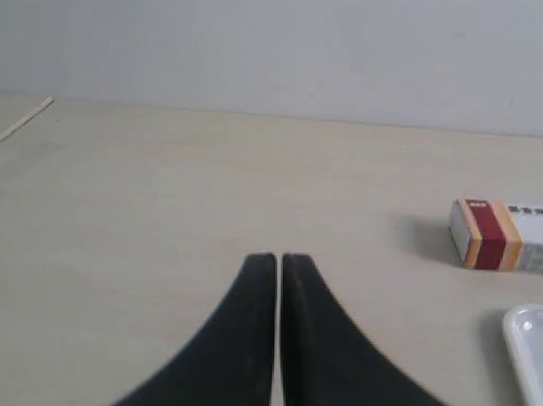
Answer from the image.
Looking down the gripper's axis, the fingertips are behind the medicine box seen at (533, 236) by 28 cm.
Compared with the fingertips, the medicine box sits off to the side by 21 cm right.
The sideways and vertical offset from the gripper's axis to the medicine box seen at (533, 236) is 21 cm right and 15 cm down.
